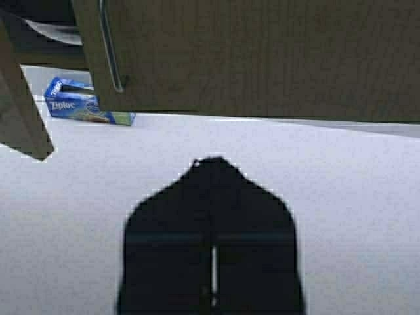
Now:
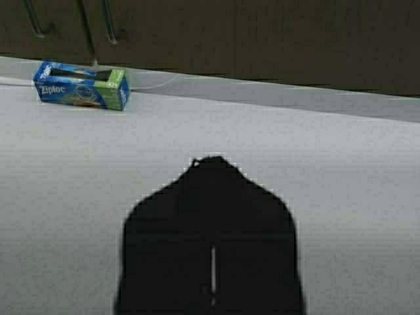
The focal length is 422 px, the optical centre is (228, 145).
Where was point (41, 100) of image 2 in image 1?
[51, 116]
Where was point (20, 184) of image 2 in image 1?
[31, 198]
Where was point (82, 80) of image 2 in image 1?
[92, 96]
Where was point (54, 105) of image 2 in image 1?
[64, 121]
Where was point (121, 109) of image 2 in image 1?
[130, 125]
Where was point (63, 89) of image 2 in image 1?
[73, 105]
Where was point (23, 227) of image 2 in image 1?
[33, 241]
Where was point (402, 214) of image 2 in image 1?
[408, 230]
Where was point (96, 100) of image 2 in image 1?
[105, 115]
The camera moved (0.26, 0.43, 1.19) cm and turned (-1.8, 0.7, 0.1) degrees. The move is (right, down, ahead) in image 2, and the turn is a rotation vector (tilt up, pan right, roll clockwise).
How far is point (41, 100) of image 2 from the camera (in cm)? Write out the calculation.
In image 1: (51, 116)
Lens distortion: small
Corrected for the turn = (51, 116) rotated by (1.8, -0.7, -0.1) degrees = (44, 103)
Disparity in x = 44 - 41 = 3 px, too small to triangulate
Depth ≈ 87.4 cm
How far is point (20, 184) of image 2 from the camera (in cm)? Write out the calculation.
In image 1: (31, 198)
Lens distortion: small
Corrected for the turn = (31, 198) rotated by (1.8, -0.7, -0.1) degrees = (25, 185)
Disparity in x = 25 - 20 = 5 px, too small to triangulate
Depth ≈ 72.1 cm
